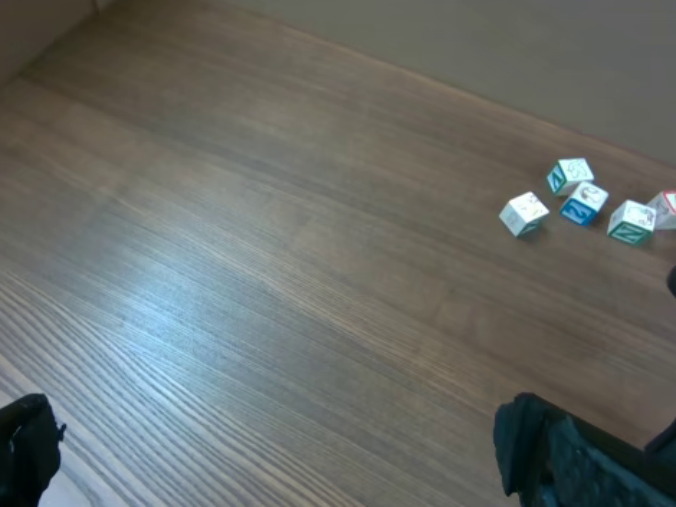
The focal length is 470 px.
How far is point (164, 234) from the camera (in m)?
0.508
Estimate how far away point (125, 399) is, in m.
0.422
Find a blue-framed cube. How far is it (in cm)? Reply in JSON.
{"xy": [588, 197], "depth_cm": 49.5}
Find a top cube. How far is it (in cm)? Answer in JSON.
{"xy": [573, 173], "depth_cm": 51.2}
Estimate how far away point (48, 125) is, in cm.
59.2
